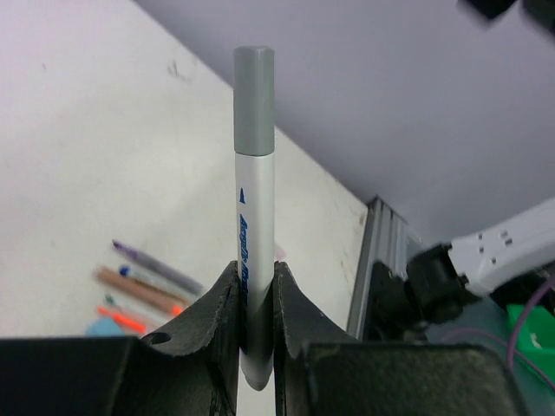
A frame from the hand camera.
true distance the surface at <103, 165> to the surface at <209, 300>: 348 millimetres
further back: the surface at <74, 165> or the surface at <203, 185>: the surface at <203, 185>
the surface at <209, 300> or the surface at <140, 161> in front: the surface at <209, 300>
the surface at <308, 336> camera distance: 73 millimetres
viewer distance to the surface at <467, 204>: 700 millimetres
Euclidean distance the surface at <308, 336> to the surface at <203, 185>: 410 millimetres
